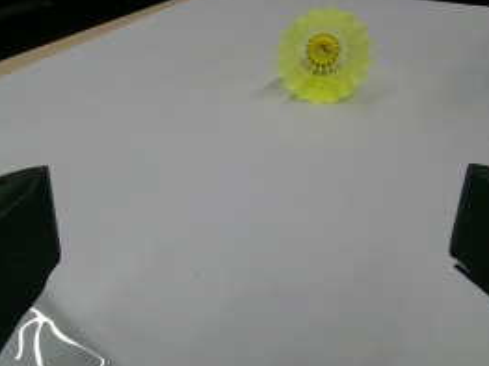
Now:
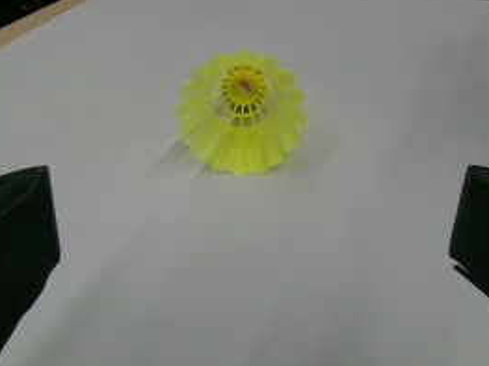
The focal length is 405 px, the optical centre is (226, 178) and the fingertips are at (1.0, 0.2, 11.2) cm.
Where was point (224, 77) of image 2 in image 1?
[310, 37]
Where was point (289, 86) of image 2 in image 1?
[360, 38]
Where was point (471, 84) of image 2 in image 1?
out of view
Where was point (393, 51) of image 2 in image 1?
[446, 40]
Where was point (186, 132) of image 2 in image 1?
[282, 68]
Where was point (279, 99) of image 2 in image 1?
[351, 52]
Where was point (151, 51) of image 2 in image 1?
[243, 31]
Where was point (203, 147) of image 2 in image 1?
[291, 83]
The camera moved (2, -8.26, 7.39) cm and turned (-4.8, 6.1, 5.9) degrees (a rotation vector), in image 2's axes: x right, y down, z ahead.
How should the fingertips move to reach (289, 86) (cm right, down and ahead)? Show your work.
In image 1: (360, 38)
Lens distortion: small
With the camera's turn undone = (360, 38) rotated by (4.8, -6.1, -5.9) degrees = (301, -8)
Disparity in y = -8 - 86 = -94 px
Pixels from centre = -8 - 178 = -186 px
Depth = (focal length * move down - pixels from centre * move ahead) / disparity = (405 * (-8.26) - (-186) * 7.39) / (-94) = (-3345.3 - (-1374.54)) / (-94) = -1970.76 / (-94) = 21.0 cm
Right of the camera = (x - centre x) * depth / focal length = (289 - 226) * 21.0 / 405 = 3.3 cm
Down from the camera = (y - centre y) * depth / focal length = (86 - 178) * 21.0 / 405 = -4.8 cm
Offset = (right, down, depth) - fingertips = (3.3, -4.8, 21.0) - (1.0, 0.2, 11.2) = (2.3, -5.0, 9.8) cm
Between the fingers? no
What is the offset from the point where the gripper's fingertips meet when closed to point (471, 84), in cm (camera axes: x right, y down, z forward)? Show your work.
In image 1: out of view, so can't triangulate
Depth by eye ~ 27.2 cm
Right of the camera ~ 16.6 cm
Down from the camera ~ -6.4 cm
Offset = (right, down, depth) - fingertips = (16.6, -6.4, 27.2) - (1.0, 0.2, 11.2) = (15.6, -6.6, 16.0) cm
Between the fingers? no
